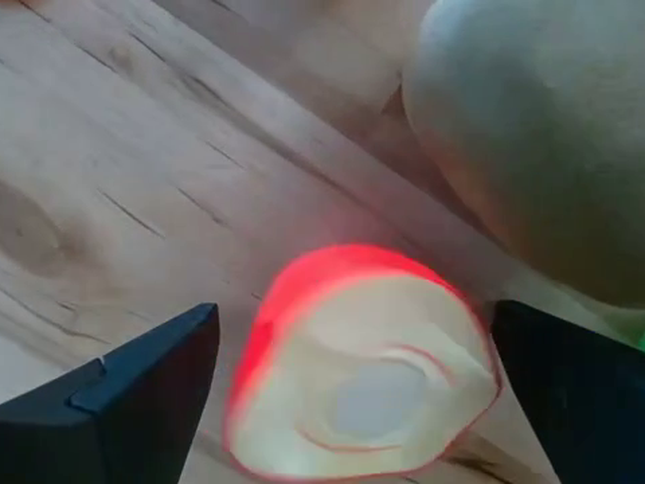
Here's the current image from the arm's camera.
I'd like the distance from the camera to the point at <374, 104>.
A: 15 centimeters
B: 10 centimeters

B: 10 centimeters

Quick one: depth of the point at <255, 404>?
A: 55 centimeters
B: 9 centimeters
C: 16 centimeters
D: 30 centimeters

B: 9 centimeters

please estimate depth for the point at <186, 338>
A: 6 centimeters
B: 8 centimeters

B: 8 centimeters

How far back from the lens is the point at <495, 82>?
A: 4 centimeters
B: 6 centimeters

B: 6 centimeters

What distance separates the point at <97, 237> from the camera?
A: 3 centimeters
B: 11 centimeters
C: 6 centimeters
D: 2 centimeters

B: 11 centimeters

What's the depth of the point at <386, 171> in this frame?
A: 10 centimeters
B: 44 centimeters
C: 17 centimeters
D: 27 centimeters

A: 10 centimeters

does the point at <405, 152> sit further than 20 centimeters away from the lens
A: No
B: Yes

A: No

